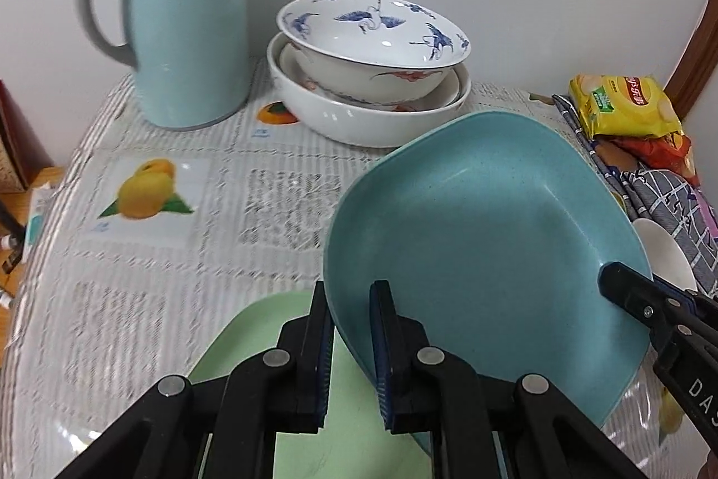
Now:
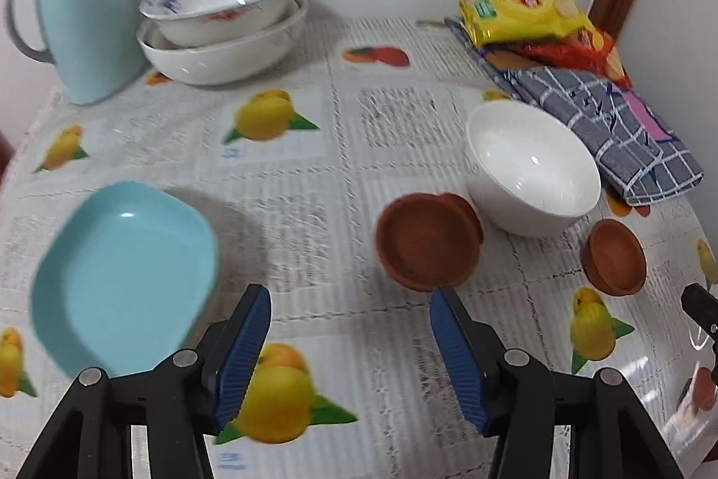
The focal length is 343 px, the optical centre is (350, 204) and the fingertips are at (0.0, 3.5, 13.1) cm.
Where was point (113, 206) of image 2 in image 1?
[273, 317]
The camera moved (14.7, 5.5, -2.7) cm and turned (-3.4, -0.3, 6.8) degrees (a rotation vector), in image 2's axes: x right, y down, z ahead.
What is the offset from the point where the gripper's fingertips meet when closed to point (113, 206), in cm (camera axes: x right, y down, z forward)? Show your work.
In image 1: (273, 317)
Lens distortion: too large to triangulate
Estimated depth ≈ 21.6 cm
Right of the camera ≈ -18.1 cm
Down from the camera ≈ 0.1 cm
From the fingertips = (right, down, depth) - fingertips = (-18.1, 0.1, 21.6) - (0.0, 3.5, 13.1) = (-18.1, -3.4, 8.5) cm
Between the fingers? no
